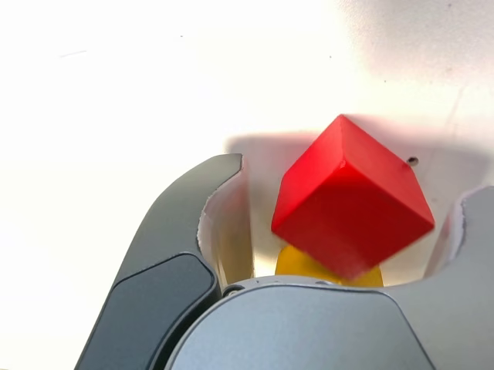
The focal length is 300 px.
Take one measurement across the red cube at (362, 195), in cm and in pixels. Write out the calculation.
True span ≈ 5.2 cm
Edges: (316, 260), (393, 153)
Span in the image = √((393 - 316)² + (260 - 153)²) = 132 px
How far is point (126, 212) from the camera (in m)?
0.180
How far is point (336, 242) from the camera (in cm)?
11.0
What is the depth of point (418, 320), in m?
0.052
